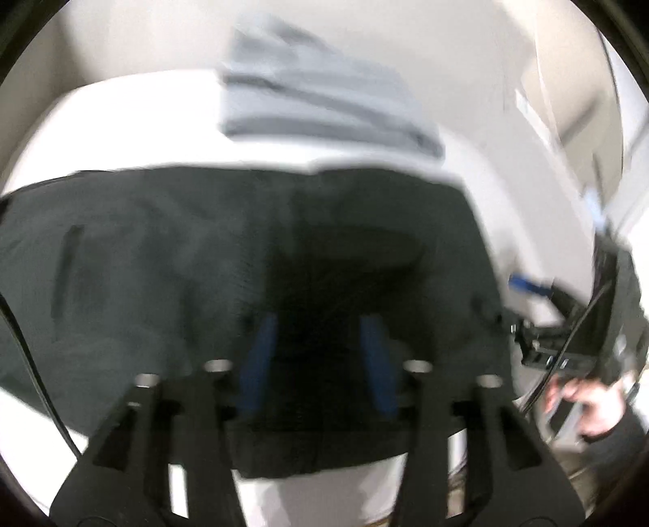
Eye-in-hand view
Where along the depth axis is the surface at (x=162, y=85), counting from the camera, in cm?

approx. 28.4cm

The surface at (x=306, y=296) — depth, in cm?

approx. 20.2cm

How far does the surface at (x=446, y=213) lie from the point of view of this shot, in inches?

approx. 12.6in

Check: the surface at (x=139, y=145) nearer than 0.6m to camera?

yes

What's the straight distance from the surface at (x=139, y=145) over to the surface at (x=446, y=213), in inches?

approx. 16.9in

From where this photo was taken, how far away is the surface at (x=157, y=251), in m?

approx. 0.175m

